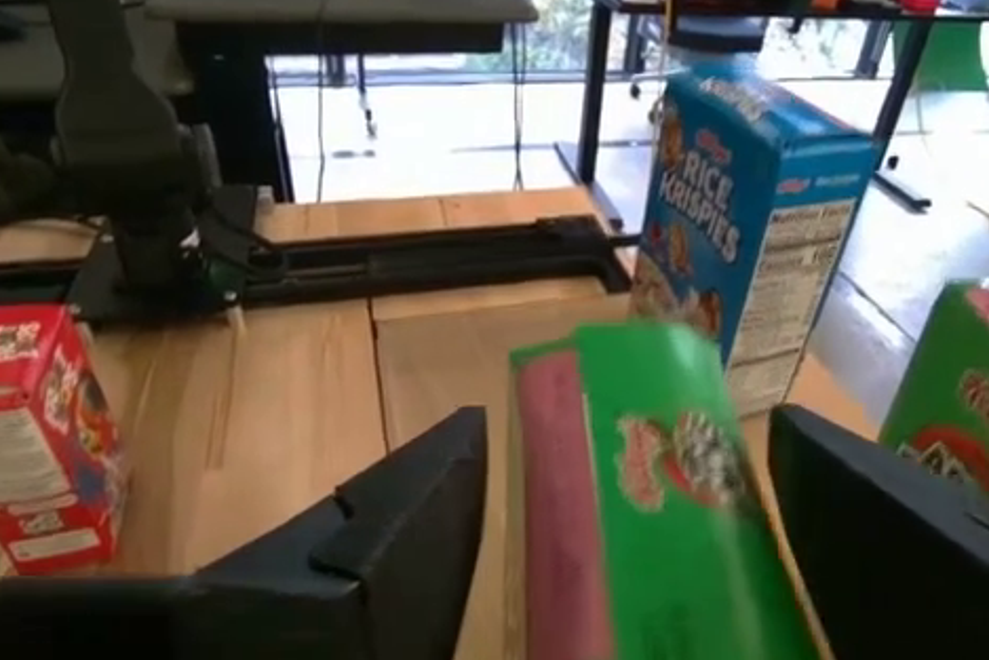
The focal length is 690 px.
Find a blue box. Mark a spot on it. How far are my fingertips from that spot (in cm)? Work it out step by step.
Where the fingertips would meet: at (638, 433), depth ≈ 10.9 cm
Blue box: at (753, 220), depth ≈ 22.9 cm
Ahead = object depth - fingertip depth = 22.9 - 10.9 = 12.0 cm
Right of the fingertips ≈ 5.0 cm
Down from the fingertips ≈ -5.1 cm
Total distance = sqrt(ahead^2 + right^2 + down^2) = sqrt(12.0^2 + 5.0^2 + (-5.1)^2) = 14.0 cm
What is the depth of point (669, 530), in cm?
8.4
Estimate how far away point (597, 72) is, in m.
2.49
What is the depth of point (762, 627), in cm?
7.5
